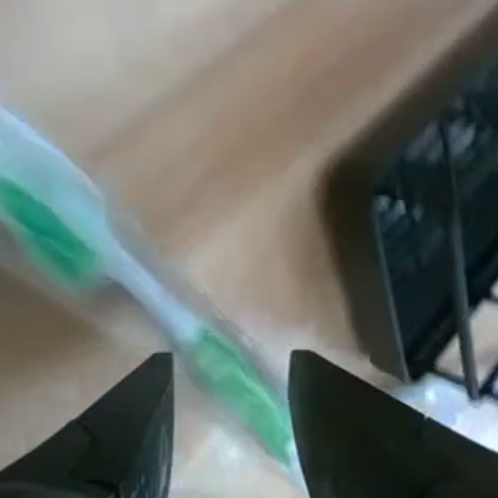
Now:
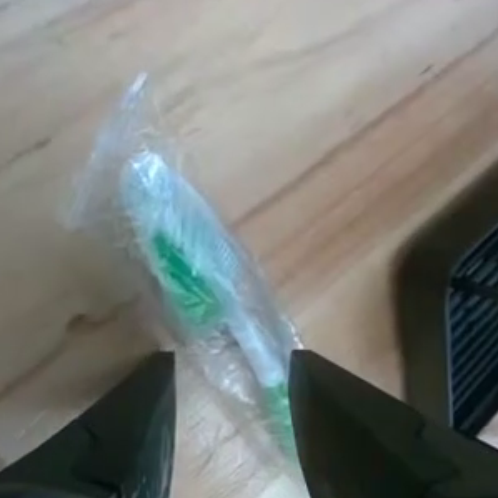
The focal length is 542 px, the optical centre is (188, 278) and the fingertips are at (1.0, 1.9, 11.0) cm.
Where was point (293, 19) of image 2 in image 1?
out of view
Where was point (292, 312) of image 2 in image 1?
[199, 243]
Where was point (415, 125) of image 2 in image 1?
[319, 22]
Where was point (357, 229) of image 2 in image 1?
[265, 143]
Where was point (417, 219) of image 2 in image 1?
[341, 130]
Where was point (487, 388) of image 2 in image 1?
[441, 316]
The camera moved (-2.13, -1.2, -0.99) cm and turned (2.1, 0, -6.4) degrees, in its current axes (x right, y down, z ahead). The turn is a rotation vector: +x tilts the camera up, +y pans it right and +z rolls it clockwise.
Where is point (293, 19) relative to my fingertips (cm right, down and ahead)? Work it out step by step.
Same point in image 1: out of view, so can't triangulate
Depth ~ 10.4 cm
Right of the camera = (x - centre x) * depth / focal length = (293 - 188) * 10.4 / 542 = 2.0 cm
Down from the camera = (y - centre y) * depth / focal length = (19 - 278) * 10.4 / 542 = -5.0 cm
From the fingertips = (right, down, depth) - fingertips = (2.0, -5.0, 10.4) - (1.0, 1.9, 11.0) = (1.0, -6.9, -0.6) cm
Between the fingers? no
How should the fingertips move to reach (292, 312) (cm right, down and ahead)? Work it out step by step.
Same point in image 1: (199, 243)
Lens distortion: small
With the camera's turn undone = (199, 243) rotated by (-2.1, 0, 6.4) degrees = (202, 264)
Disparity in x = 202 - 292 = -90 px
Pixels from centre = 202 - 188 = 14 px
Depth = (focal length * move right - pixels from centre * move ahead) / disparity = (542 * (-2.13) - 14 * (-0.99)) / (-90) = (-1154.46 - (-13.86)) / (-90) = -1140.6 / (-90) = 12.7 cm
Right of the camera = (x - centre x) * depth / focal length = (292 - 188) * 12.7 / 542 = 2.4 cm
Down from the camera = (y - centre y) * depth / focal length = (312 - 278) * 12.7 / 542 = 0.8 cm
From the fingertips = (right, down, depth) - fingertips = (2.4, 0.8, 12.7) - (1.0, 1.9, 11.0) = (1.4, -1.1, 1.7) cm
Between the fingers? no
